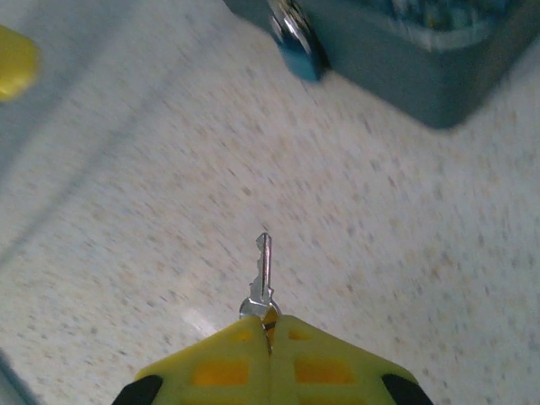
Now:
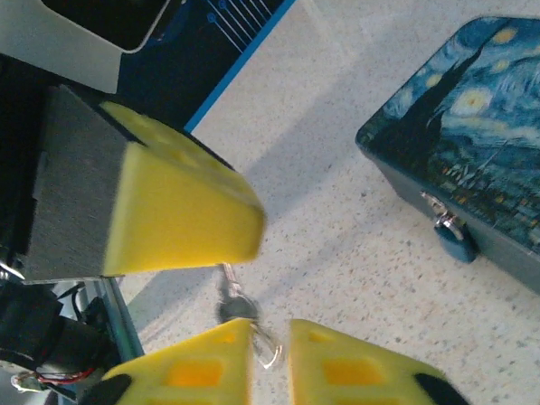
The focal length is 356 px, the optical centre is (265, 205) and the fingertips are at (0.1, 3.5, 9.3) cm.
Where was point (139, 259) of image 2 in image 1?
out of view
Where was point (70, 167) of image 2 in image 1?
out of view
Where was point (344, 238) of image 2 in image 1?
[171, 79]
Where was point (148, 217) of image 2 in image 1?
out of view
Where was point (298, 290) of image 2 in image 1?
[125, 158]
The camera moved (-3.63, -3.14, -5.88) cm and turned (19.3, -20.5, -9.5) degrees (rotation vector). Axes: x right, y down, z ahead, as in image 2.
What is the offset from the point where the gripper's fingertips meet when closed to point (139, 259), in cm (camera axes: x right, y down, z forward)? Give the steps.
In image 1: out of view, so can't triangulate
Depth ~ 8.8 cm
Right of the camera = (x - centre x) * depth / focal length = (139 - 265) * 8.8 / 356 = -3.1 cm
Down from the camera = (y - centre y) * depth / focal length = (259 - 205) * 8.8 / 356 = 1.3 cm
Offset = (right, down, depth) - fingertips = (-3.1, 1.3, 8.8) - (0.1, 3.5, 9.3) = (-3.2, -2.2, -0.5) cm
Between the fingers? no
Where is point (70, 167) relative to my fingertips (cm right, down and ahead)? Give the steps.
In image 1: out of view, so can't triangulate
Depth ~ 9.5 cm
Right of the camera = (x - centre x) * depth / focal length = (70 - 265) * 9.5 / 356 = -5.2 cm
Down from the camera = (y - centre y) * depth / focal length = (167 - 205) * 9.5 / 356 = -1.0 cm
Offset = (right, down, depth) - fingertips = (-5.2, -1.0, 9.5) - (0.1, 3.5, 9.3) = (-5.3, -4.5, 0.2) cm
Between the fingers? no
